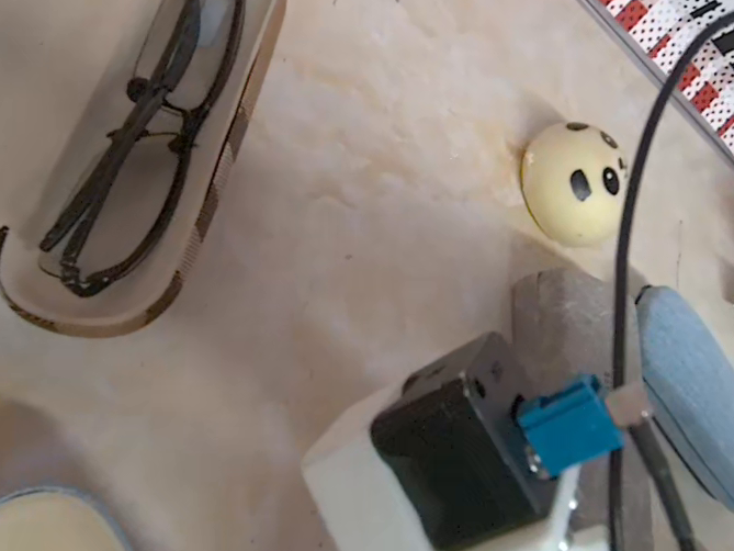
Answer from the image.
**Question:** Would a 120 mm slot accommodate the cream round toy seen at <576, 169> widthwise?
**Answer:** Yes.

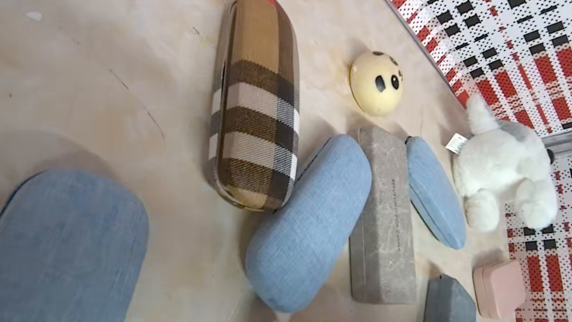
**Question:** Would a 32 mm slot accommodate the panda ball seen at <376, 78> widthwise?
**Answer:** No.

